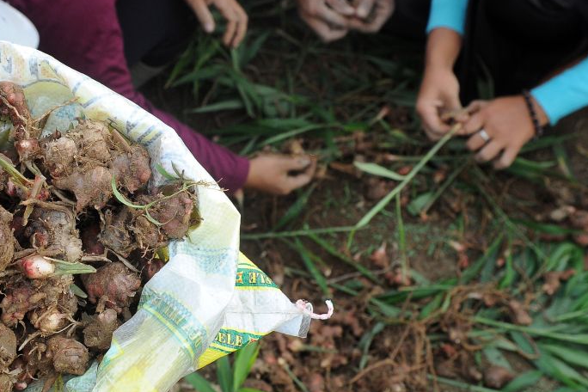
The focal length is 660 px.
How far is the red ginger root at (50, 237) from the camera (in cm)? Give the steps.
Edges: (25, 233), (79, 233)
Actual size ≈ 6.7 cm
Apparent size = 79 − 25 = 54 px
Distance = focal length × actual size ÷ apparent size = 660 × 6.7 ÷ 54 = 81.9 cm
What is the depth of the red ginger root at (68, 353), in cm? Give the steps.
Edges: (47, 355), (90, 355)
Actual size ≈ 5.2 cm
Apparent size = 90 − 47 = 43 px
Distance = focal length × actual size ÷ apparent size = 660 × 5.2 ÷ 43 = 79.8 cm
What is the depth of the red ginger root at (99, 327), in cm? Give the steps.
Edges: (105, 309), (105, 351)
Actual size ≈ 5.4 cm
Apparent size = 351 − 309 = 42 px
Distance = focal length × actual size ÷ apparent size = 660 × 5.4 ÷ 42 = 84.9 cm
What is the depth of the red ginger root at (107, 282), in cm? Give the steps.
Edges: (81, 281), (141, 281)
Actual size ≈ 7.7 cm
Apparent size = 141 − 81 = 60 px
Distance = focal length × actual size ÷ apparent size = 660 × 7.7 ÷ 60 = 84.7 cm
